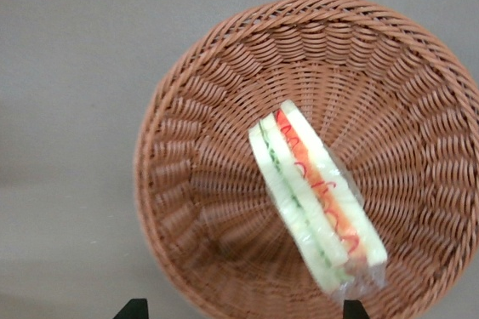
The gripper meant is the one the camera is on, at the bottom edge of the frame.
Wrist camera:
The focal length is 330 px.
In the pointing direction, the distance still to close between the jaws and the basket at <386, 96> is 14.3 cm.
The basket at <386, 96> lies to the gripper's right.
To line the gripper up with the basket at <386, 96> in its own frame, it must move 11.9 cm up.
